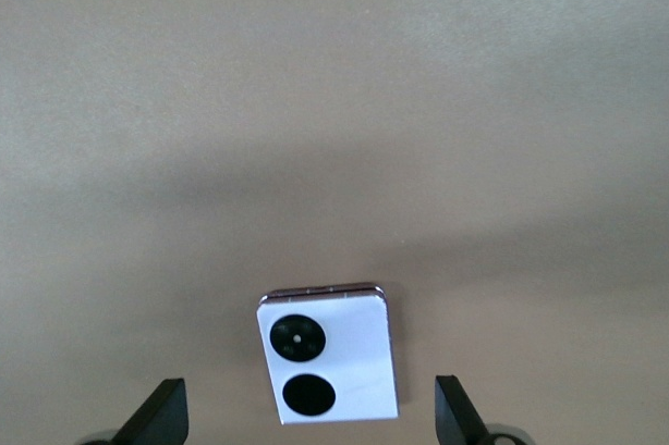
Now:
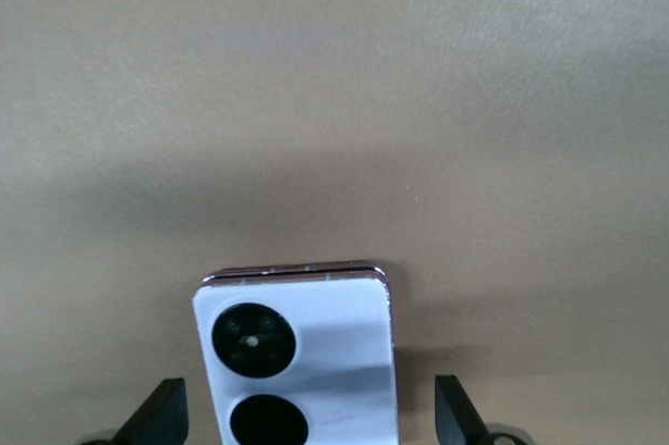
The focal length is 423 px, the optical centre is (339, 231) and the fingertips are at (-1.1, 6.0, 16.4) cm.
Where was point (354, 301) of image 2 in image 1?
[363, 312]
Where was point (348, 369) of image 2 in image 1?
[361, 356]
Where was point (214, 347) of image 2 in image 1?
[271, 343]
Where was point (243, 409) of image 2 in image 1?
[291, 383]
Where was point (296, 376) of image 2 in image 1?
[326, 361]
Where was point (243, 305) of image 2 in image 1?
[290, 315]
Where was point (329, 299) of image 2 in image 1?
[347, 311]
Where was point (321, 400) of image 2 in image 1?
[344, 376]
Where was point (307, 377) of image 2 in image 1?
[333, 361]
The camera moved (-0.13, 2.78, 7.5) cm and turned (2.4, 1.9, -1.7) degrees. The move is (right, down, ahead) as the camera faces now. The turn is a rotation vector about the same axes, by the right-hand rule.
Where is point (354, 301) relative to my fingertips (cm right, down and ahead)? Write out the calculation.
In image 1: (363, 312)
Lens distortion: small
Without the rotation = (363, 312) rotated by (-2.4, -1.9, 1.7) degrees = (346, 331)
Shift in y = 331 - 301 = 30 px
Pixels from centre = 331 - 231 = 100 px
Depth = (focal length × move down - pixels from centre × move ahead) / shift = (423 × 2.78 - 100 × 7.5) / 30 = (1175.94 - 750) / 30 = 425.94 / 30 = 14.2 cm
Right of the camera = (x - centre x) × depth / focal length = (354 - 339) × 14.2 / 423 = 0.5 cm
Down from the camera = (y - centre y) × depth / focal length = (301 - 231) × 14.2 / 423 = 2.3 cm
From the fingertips = (right, down, depth) - fingertips = (0.5, 2.3, 14.2) - (-1.1, 6.0, 16.4) = (1.6, -3.7, -2.2) cm
If I closed now, would that point be between the fingertips? no
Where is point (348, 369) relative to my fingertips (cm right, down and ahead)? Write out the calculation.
In image 1: (361, 356)
Lens distortion: small
Without the rotation = (361, 356) rotated by (-2.4, -1.9, 1.7) degrees = (343, 376)
Shift in y = 376 - 369 = 7 px, too small to triangulate
Depth by eye ≈ 15.5 cm
Right of the camera = (x - centre x) × depth / focal length = (348 - 339) × 15.5 / 423 = 0.3 cm
Down from the camera = (y - centre y) × depth / focal length = (369 - 231) × 15.5 / 423 = 5.1 cm
From the fingertips = (right, down, depth) - fingertips = (0.3, 5.1, 15.5) - (-1.1, 6.0, 16.4) = (1.4, -0.9, -0.9) cm
If I closed now, would that point be between the fingertips? yes
